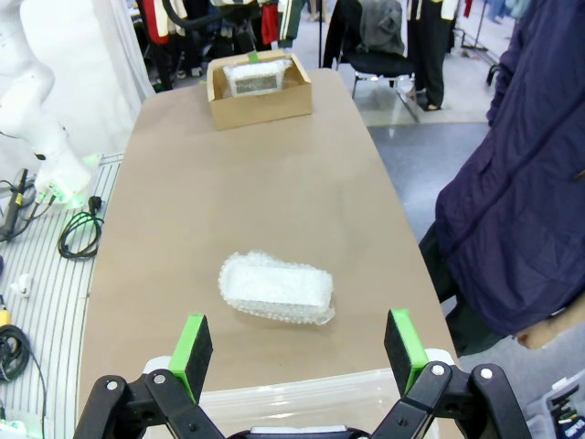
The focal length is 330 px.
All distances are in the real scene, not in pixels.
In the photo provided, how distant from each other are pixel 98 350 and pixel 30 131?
602 mm

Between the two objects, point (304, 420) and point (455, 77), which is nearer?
point (304, 420)

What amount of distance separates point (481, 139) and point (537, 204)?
2079mm

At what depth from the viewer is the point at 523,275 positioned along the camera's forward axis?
1.492 feet

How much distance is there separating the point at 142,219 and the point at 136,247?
0.066m

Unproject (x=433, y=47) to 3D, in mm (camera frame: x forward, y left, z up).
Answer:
(1937, -976, 1239)

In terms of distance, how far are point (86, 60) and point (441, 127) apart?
7.778ft

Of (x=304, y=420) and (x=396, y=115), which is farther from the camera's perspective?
(x=396, y=115)

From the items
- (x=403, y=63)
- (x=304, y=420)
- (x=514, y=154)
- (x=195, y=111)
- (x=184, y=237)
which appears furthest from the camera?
(x=403, y=63)

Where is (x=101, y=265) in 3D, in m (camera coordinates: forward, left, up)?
(0.559, 0.365, -0.076)

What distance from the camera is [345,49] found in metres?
2.160

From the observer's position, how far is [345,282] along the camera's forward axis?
520 millimetres

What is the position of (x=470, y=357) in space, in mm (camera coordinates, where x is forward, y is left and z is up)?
(1218, -764, -566)

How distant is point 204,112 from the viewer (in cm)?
83.2

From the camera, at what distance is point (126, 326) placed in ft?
1.589

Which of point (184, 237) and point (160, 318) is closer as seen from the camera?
point (160, 318)

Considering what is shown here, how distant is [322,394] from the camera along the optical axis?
0.347 m

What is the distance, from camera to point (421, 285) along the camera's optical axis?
506 mm

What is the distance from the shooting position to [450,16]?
1.708 metres

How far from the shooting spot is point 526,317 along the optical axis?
0.490 m

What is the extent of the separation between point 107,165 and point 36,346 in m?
0.596

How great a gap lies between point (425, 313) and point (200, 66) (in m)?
3.008

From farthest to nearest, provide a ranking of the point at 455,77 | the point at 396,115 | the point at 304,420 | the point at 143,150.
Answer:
the point at 455,77 > the point at 396,115 > the point at 143,150 > the point at 304,420
